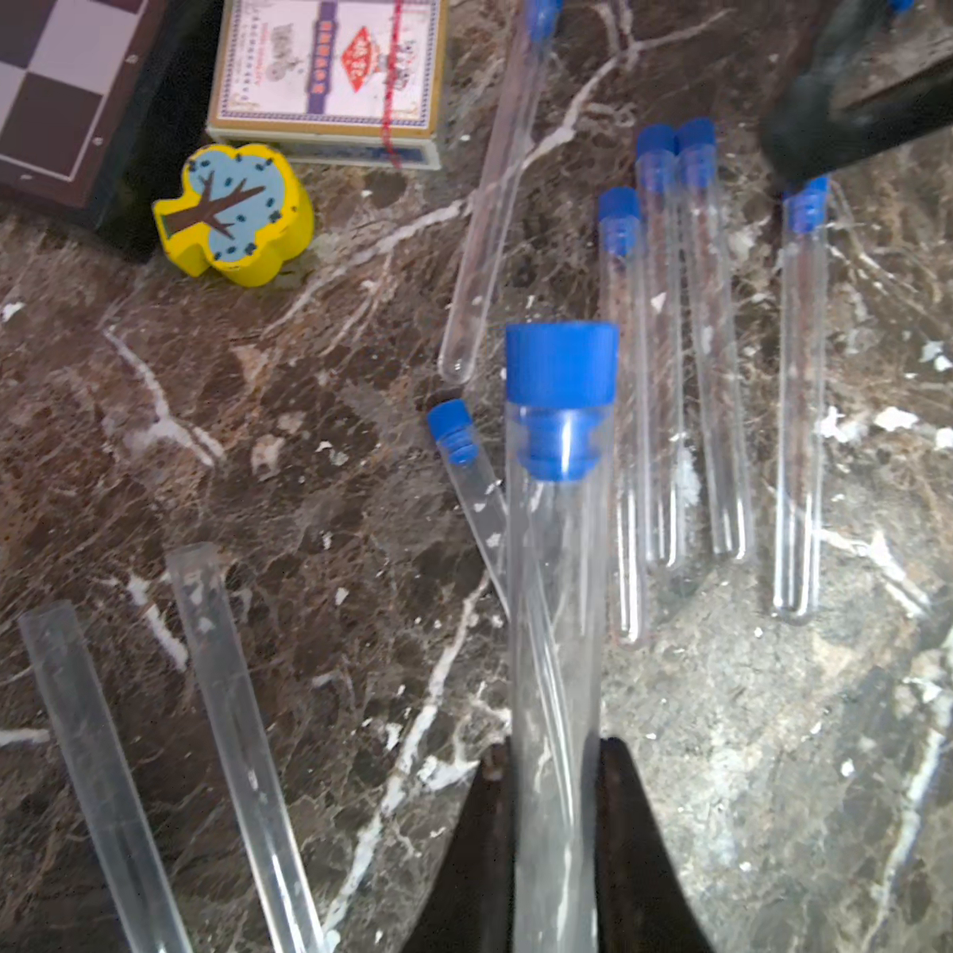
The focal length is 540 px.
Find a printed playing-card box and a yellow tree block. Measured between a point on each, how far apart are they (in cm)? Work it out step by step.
Printed playing-card box: pixel (305, 97), depth ≈ 20.6 cm
Yellow tree block: pixel (236, 223), depth ≈ 20.4 cm
Difference across the image ≈ 5.3 cm
Depth difference = 20.6 - 20.4 = 0.2 cm
Total distance = √(difference across the image² + depth difference²) = √(5.3² + 0.2²) = 5.3 cm
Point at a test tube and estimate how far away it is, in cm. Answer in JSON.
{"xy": [51, 626], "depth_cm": 19.8}
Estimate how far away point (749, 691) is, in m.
0.195
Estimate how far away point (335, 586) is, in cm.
20.2
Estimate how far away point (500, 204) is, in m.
0.211
